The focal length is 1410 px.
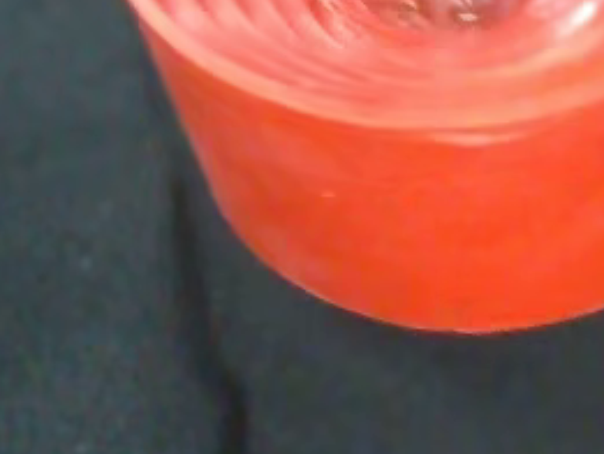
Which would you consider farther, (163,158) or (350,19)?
(163,158)

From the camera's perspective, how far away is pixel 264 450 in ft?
0.636

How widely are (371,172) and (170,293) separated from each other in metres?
0.054

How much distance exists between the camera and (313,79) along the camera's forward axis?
0.172 meters

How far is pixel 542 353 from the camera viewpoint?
0.194 meters

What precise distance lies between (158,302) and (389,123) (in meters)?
0.064

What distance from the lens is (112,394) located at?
20.3cm

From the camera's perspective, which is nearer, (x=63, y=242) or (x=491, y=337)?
(x=491, y=337)

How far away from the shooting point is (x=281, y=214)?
0.188 m

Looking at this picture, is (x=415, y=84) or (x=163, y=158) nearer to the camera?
(x=415, y=84)

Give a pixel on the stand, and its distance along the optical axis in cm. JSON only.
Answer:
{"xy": [494, 172], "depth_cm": 16.4}

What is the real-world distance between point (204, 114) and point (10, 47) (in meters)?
0.075

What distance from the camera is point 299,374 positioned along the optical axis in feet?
0.654

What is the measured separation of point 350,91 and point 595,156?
30 mm

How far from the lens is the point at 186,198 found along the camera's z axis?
22.0cm

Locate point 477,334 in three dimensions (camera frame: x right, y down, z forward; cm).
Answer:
(2.5, 1.5, 19.7)

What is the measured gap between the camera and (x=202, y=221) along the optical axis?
0.217m

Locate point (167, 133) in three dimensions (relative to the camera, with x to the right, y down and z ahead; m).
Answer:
(-0.021, -0.015, 0.227)
